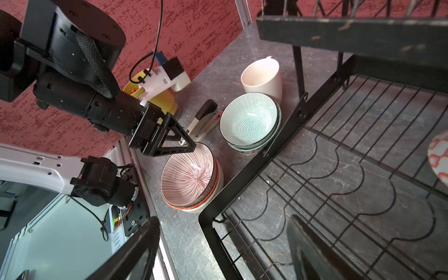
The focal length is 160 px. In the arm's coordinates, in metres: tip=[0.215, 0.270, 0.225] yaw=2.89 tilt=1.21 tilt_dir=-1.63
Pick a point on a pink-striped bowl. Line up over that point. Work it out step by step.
Pink-striped bowl: at (189, 173)
Spot straight below the gripper: (280, 256)
Gap right in the image ≈ -0.145 m
Gap up in the image ≈ 0.136 m
Image right, in the arm's axes = (cos(yaw), sin(yaw)) = (cos(2.89), sin(2.89)) = (-0.969, 0.249)
Image up, in the arm's axes = (-sin(yaw), cos(yaw)) = (-0.249, -0.969)
Move = gap right · image right + gap up · image up = -0.145 · (-0.969, 0.249) + 0.136 · (-0.249, -0.969) = (0.107, -0.168) m
New position = tip + move = (0.215, 0.270) + (0.107, -0.168) = (0.322, 0.102) m
Distance to move = √(0.107² + (-0.168)²) = 0.199 m
Lined up already (within 0.02 m)? 0.199 ≥ 0.02, so no
